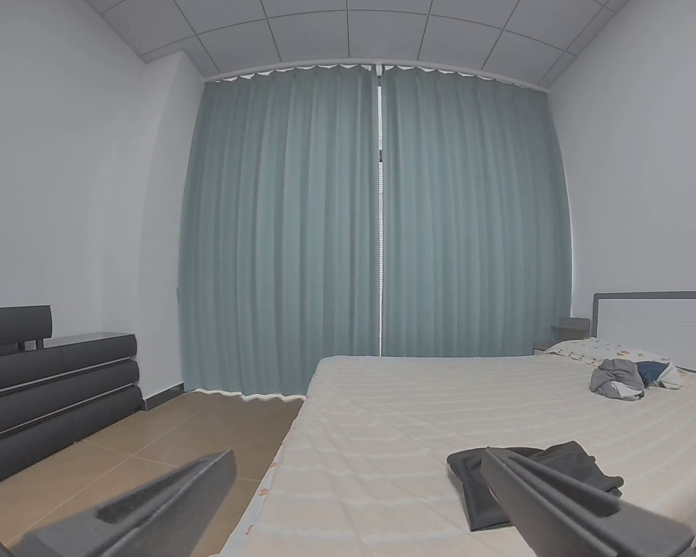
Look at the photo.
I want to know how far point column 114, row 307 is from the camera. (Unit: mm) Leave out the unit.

1566

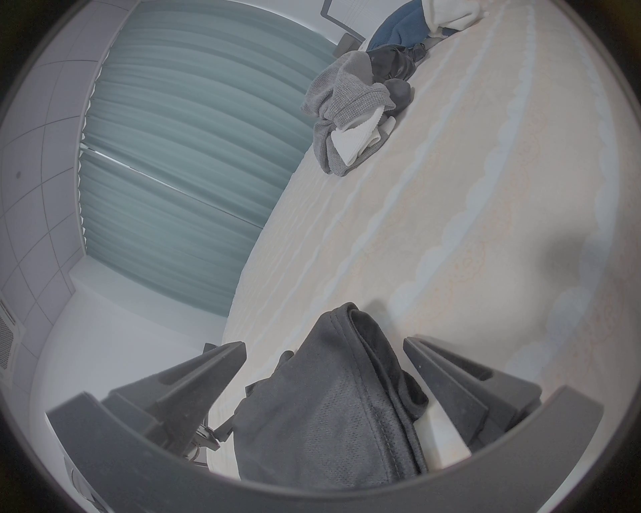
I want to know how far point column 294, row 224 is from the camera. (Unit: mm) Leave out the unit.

437

